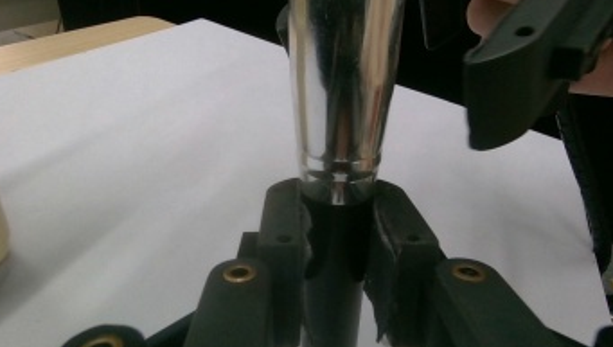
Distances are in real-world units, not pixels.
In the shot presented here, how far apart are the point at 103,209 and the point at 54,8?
5.392 feet

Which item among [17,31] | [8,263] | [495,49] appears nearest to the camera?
[495,49]

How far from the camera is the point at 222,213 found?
24.9 cm

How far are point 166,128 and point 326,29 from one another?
0.273 metres

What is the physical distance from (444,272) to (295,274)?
27 millimetres

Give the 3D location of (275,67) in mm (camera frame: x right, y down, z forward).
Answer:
(-36, -124, 462)

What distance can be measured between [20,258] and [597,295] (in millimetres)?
346

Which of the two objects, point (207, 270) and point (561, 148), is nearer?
point (207, 270)

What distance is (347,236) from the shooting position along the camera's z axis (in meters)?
0.087

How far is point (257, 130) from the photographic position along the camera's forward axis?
1.118 feet

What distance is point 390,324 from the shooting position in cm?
7.5

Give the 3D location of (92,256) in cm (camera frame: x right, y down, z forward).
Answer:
(-11.4, 4.4, 20.2)

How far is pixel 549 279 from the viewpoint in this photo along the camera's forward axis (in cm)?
26.1

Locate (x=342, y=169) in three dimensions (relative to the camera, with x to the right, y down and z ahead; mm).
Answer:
(7, -1, 79)

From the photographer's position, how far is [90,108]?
31.5 cm

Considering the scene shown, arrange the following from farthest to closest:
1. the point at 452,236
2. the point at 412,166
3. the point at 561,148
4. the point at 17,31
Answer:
1. the point at 17,31
2. the point at 561,148
3. the point at 412,166
4. the point at 452,236

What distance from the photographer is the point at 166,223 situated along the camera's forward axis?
0.232 m

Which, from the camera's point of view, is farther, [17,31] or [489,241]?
[17,31]

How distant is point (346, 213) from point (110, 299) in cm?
15.5

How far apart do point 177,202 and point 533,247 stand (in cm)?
25.3

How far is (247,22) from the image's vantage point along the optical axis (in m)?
1.124

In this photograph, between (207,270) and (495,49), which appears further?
(207,270)

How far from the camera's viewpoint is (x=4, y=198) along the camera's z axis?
221 mm
